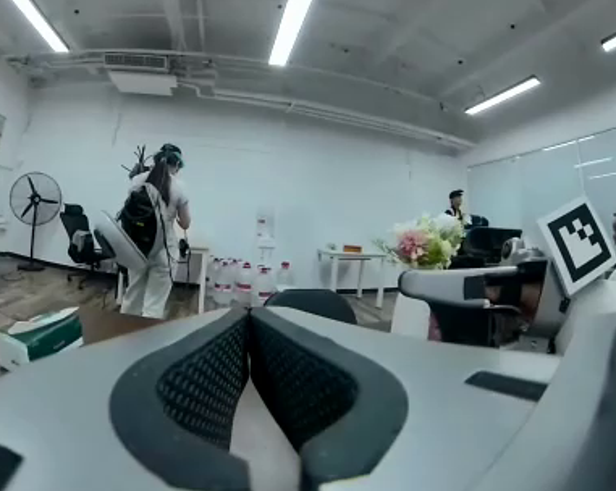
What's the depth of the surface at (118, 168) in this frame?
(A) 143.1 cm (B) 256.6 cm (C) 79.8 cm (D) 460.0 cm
(B)
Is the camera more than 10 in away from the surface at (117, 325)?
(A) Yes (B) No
(A)
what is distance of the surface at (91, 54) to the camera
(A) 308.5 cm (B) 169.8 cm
(B)
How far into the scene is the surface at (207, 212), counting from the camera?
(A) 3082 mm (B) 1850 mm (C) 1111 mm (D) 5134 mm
(A)
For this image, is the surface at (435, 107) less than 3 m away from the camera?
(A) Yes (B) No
(B)
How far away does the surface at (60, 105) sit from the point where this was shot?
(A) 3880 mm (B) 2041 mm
(B)
